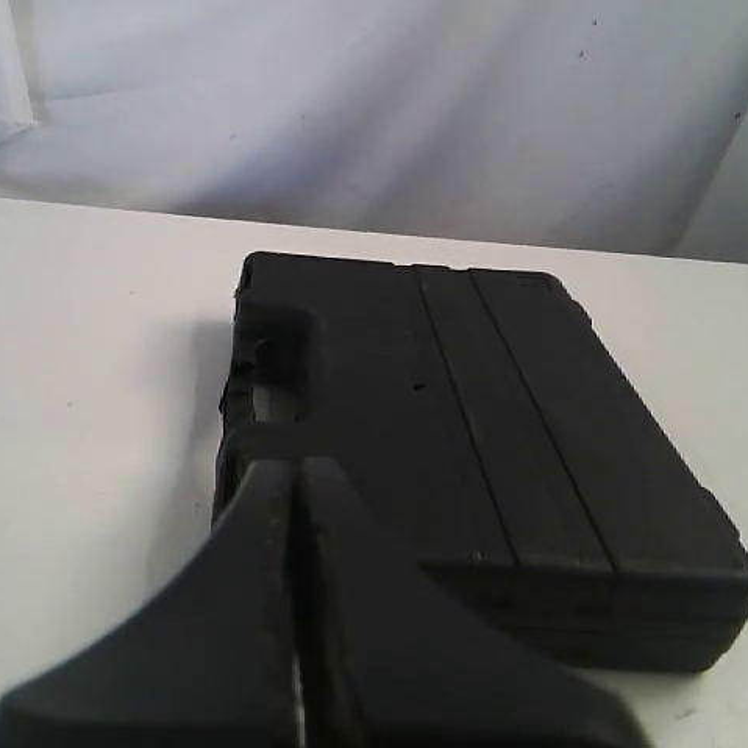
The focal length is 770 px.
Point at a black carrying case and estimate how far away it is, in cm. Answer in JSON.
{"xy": [467, 397], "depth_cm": 38.5}
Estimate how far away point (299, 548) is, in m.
0.100
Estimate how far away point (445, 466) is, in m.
0.339
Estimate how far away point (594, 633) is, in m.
0.312
